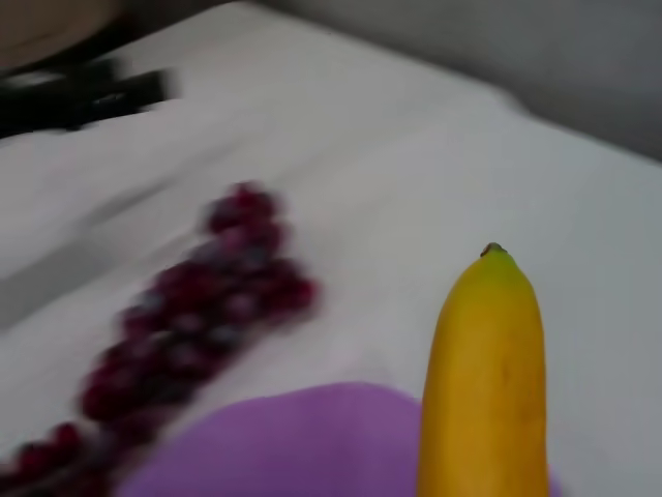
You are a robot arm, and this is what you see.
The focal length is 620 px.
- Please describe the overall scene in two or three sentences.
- A yellow banana with a slightly green tip stands out in the lower right, in front of a rounded purple object at the bottom edge. A blurry bunch of dark red grapes lies to the left on a white surface. A dark, indistinct object is visible at the upper left, and a grey background appears at the upper right.
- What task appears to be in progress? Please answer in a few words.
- Possibly handling or arranging fruit.
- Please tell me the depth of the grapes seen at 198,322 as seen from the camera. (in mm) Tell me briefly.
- Roughly 380mm.
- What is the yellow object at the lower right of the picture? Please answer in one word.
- Banana
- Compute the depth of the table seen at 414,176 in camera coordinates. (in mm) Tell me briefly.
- It's about 549mm away.
